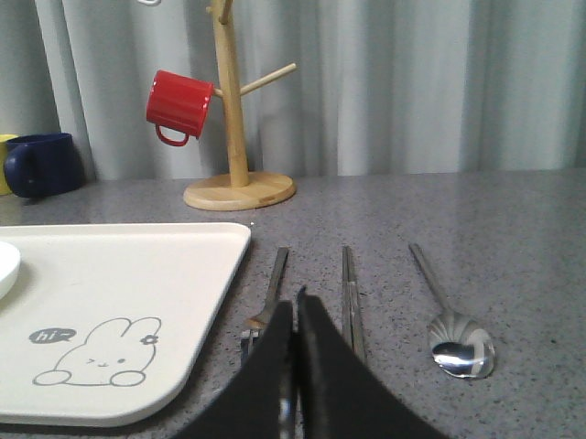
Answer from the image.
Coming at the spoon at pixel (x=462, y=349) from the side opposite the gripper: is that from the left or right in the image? Right
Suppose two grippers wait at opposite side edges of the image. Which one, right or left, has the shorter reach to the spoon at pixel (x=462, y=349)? Right
